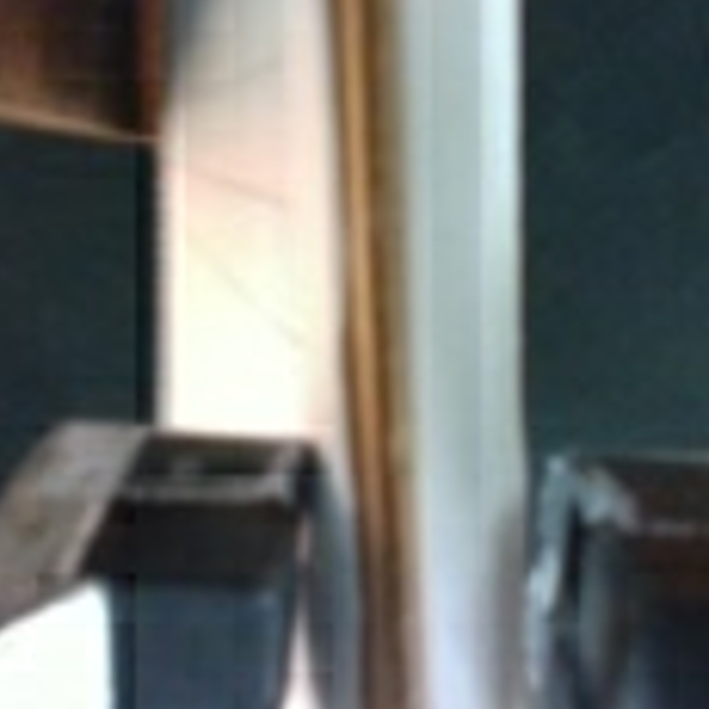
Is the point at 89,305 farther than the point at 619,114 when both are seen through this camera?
Yes

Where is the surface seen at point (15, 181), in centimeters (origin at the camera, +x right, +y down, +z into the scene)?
(-18.2, -9.3, 52.0)

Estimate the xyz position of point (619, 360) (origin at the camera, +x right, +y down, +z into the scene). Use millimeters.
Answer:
(142, 3, 497)

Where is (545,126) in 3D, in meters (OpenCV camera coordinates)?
(0.094, -0.112, 0.460)

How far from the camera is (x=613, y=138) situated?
45.4 cm

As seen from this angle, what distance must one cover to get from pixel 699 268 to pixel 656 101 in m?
0.083

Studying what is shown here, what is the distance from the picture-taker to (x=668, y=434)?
0.504 m

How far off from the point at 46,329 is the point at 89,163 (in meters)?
0.106

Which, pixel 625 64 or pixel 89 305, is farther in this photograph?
pixel 89 305

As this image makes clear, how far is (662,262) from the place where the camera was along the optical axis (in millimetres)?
466

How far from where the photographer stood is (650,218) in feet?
1.514

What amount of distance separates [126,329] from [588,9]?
297 millimetres

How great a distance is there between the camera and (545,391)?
514mm

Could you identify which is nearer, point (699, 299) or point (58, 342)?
point (699, 299)

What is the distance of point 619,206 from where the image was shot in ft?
1.531

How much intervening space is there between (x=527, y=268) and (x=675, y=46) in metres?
0.126

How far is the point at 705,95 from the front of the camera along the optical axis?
0.426 metres

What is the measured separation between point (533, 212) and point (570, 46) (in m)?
0.081

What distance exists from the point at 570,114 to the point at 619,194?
47 millimetres

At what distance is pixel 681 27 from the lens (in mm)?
422

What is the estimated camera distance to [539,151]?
1.527 feet
